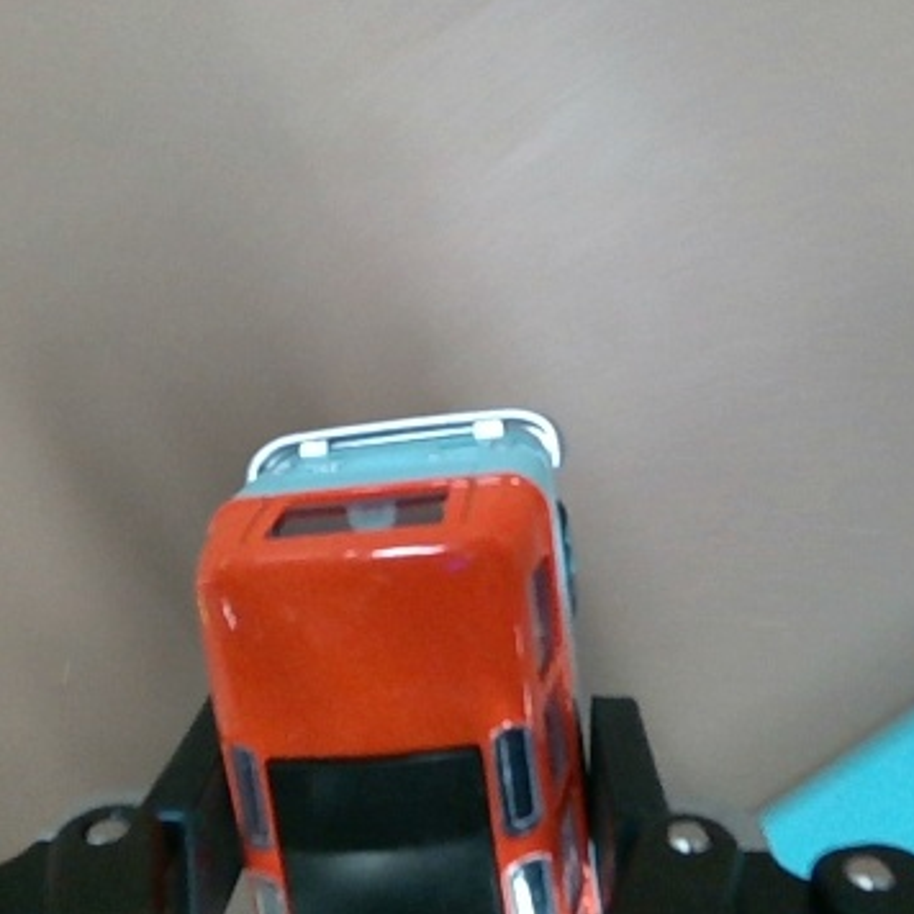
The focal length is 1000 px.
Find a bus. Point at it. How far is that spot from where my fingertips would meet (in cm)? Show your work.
Where the fingertips would meet: pixel (431, 750), depth ≈ 16.4 cm
Bus: pixel (383, 566), depth ≈ 12.1 cm
Forward = object depth − fingertip depth = 12.1 − 16.4 = -4.3 cm
Right of the fingertips ≈ -0.3 cm
Down from the fingertips ≈ -3.8 cm
Total distance = √(forward² + right² + down²) = √((-4.3)² + (-0.3)² + (-3.8)²) = 5.7 cm
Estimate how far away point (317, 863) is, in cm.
12.5
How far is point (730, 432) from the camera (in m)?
0.253
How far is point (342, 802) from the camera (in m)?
0.124
